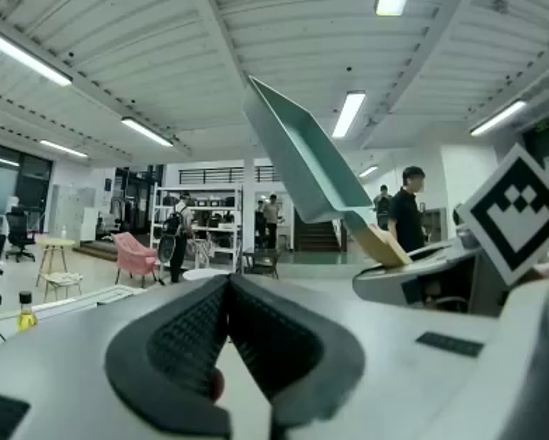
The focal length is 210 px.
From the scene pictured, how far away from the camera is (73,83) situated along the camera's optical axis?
1.431 metres

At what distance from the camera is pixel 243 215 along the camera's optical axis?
4.572 metres

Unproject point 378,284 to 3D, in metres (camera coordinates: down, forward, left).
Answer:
(0.067, 0.217, -0.105)

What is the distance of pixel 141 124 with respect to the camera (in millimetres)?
2443

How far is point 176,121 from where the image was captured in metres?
3.121

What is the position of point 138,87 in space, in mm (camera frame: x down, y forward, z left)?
(-1702, 2035, 1742)

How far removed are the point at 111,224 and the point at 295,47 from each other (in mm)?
5768

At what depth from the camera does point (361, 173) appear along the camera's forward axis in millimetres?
5969

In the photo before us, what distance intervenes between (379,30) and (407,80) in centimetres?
84.4

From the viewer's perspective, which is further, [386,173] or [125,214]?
[386,173]

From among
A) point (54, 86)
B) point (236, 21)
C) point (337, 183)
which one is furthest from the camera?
point (54, 86)

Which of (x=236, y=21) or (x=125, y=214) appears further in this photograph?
(x=125, y=214)

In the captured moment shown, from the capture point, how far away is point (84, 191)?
4220 millimetres

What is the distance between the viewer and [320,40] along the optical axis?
1.638 m

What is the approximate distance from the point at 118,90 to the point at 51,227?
4485 mm

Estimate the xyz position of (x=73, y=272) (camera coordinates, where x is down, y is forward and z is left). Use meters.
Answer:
(1.213, 2.940, 3.629)

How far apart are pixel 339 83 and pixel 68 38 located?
320.9 cm

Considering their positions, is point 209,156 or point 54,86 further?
point 209,156

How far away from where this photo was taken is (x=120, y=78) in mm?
1765

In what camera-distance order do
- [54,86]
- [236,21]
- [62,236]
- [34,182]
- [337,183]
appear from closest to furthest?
1. [337,183]
2. [236,21]
3. [54,86]
4. [62,236]
5. [34,182]

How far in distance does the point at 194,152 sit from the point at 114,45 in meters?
3.260

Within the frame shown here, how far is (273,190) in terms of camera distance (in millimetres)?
5415

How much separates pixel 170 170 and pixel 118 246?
8.829 feet
